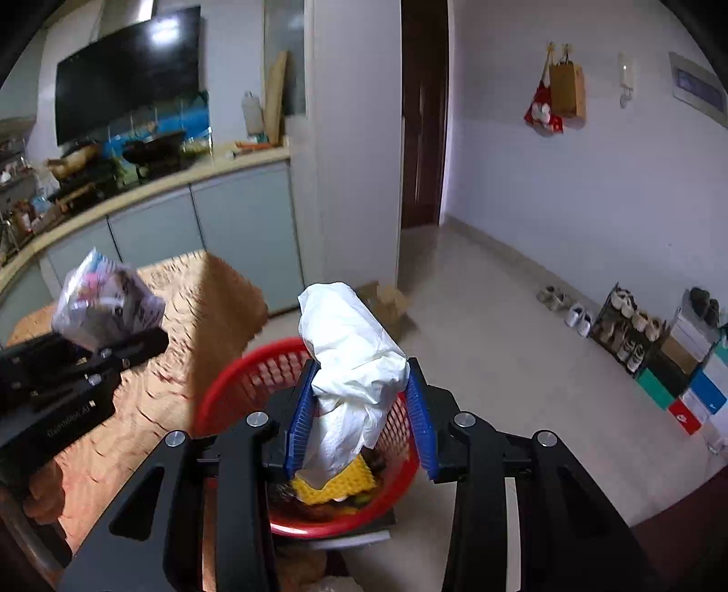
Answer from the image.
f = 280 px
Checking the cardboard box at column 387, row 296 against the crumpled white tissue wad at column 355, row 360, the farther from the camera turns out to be the cardboard box.
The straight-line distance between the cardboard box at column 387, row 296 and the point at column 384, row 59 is 0.85 m.
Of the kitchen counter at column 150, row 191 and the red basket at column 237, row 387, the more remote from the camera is the kitchen counter.
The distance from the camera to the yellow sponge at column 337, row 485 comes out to 0.22 m.
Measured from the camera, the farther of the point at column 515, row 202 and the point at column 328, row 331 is the point at column 515, row 202.
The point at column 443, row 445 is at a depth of 0.07 m.
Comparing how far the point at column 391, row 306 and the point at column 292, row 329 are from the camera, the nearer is the point at column 391, row 306.
